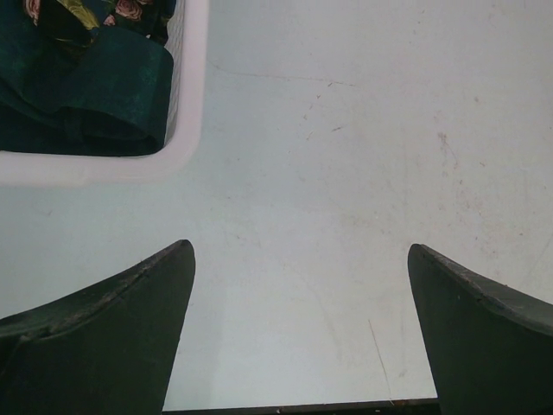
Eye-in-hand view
Q1. What's the range from the camera to pixel (85, 300)?
A1. In camera coordinates, pixel (85, 300) has a depth of 9.2 cm.

Q2. For this image, is pixel (520, 53) less than 26 cm away from the camera?
A2. No

Q3. Depth of pixel (344, 294) from the viewer?
A3. The camera sees pixel (344, 294) at a depth of 34.8 cm.

Q4. Pixel (59, 359) is how far from the camera?
A4. The distance between the camera and pixel (59, 359) comes out to 7.1 cm.

Q5. How much distance separates the camera from pixel (228, 157)?
A5. The distance between the camera and pixel (228, 157) comes out to 34.6 cm.

